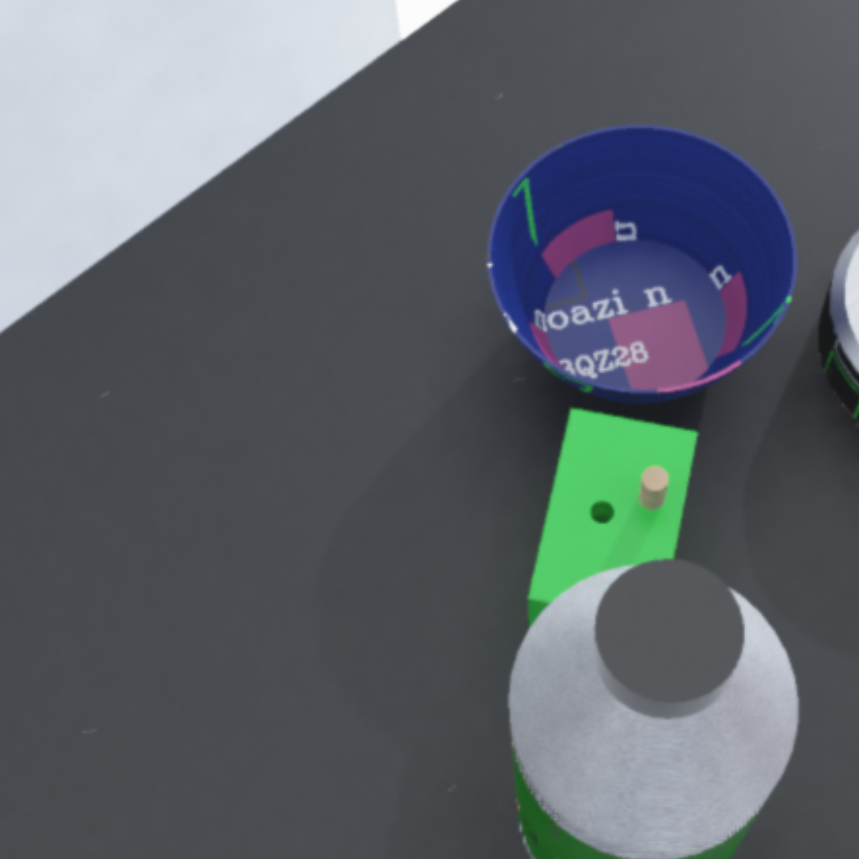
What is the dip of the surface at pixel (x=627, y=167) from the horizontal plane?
69 deg
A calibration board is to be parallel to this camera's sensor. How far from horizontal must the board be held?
25 deg
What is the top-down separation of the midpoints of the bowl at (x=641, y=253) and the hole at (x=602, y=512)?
8.8 centimeters
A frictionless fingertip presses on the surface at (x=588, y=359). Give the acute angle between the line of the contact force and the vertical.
0 deg
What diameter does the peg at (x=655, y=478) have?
0.8 centimeters
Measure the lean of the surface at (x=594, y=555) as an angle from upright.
90 deg
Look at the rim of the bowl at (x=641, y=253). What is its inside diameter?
9.6 centimeters
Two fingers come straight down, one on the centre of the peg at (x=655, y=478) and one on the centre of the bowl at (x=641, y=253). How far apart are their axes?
8.3 centimeters
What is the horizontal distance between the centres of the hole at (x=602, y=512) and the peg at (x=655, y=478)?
1.6 centimeters
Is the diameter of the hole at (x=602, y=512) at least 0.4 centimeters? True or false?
true
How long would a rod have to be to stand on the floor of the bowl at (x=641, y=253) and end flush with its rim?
4.3 centimeters
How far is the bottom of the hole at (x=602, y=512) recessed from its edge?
1.3 centimeters
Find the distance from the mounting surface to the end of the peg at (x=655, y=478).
1.5 centimeters
